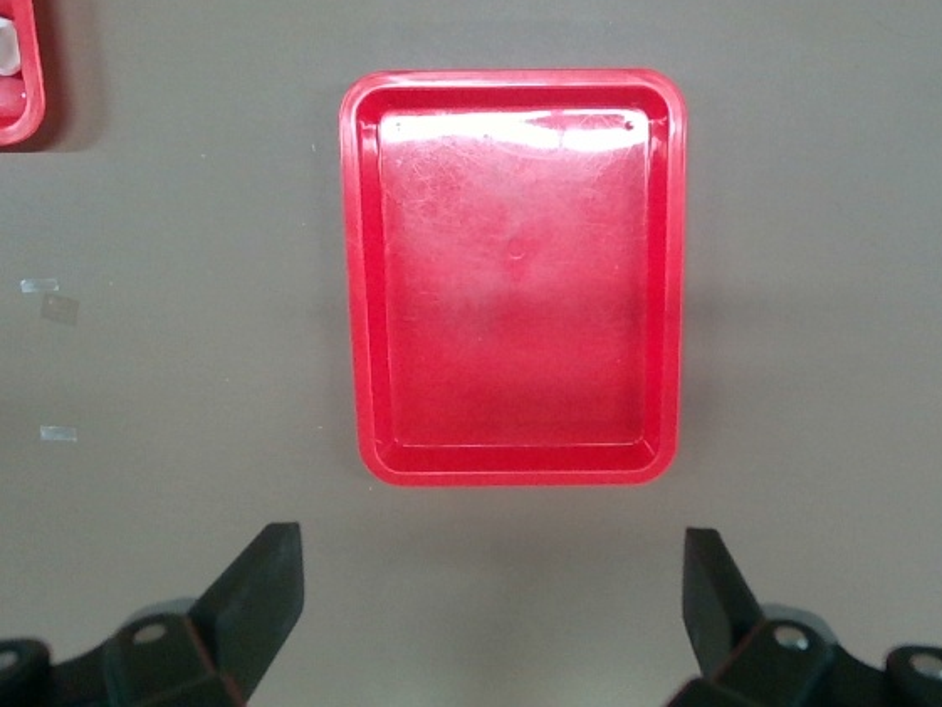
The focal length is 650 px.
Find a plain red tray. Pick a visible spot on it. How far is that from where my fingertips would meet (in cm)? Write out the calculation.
Where the fingertips would meet: pixel (498, 543), depth ~ 16.4 cm
Plain red tray: pixel (512, 199), depth ~ 53.2 cm
Ahead = object depth - fingertip depth = 53.2 - 16.4 = 36.8 cm
Right of the fingertips ~ -1.3 cm
Down from the fingertips ~ -14.8 cm
Distance = sqrt(ahead**2 + right**2 + down**2) = sqrt(36.8**2 + (-1.3)**2 + (-14.8)**2) = 39.7 cm
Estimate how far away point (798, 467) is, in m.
0.573
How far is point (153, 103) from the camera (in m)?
0.521
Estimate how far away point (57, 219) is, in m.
0.538
